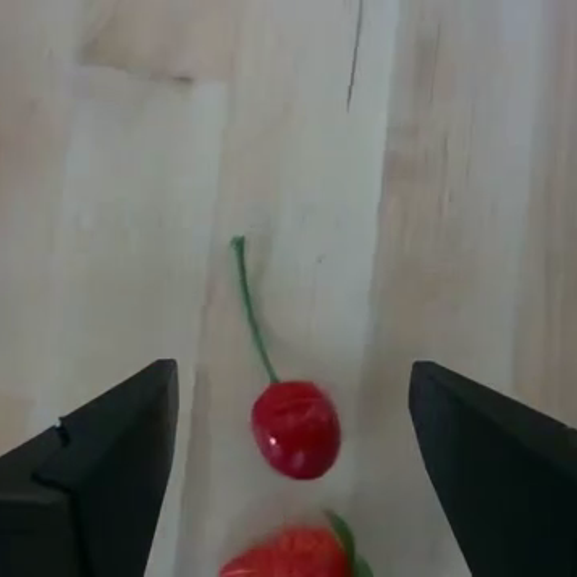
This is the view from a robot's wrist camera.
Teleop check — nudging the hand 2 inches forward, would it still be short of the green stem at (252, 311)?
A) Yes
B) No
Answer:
B) No
